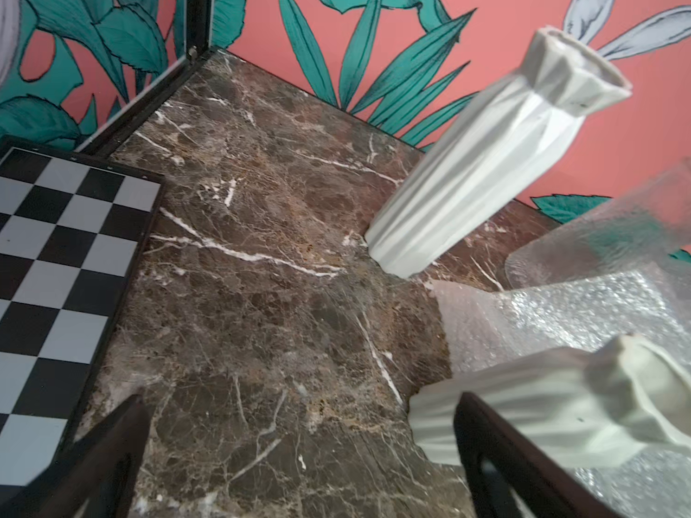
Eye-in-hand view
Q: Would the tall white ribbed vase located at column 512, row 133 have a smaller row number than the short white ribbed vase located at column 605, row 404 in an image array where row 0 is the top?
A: yes
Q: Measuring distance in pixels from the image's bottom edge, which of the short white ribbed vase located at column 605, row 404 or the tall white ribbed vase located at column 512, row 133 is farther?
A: the tall white ribbed vase
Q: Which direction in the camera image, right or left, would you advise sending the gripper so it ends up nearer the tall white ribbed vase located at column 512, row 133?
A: right
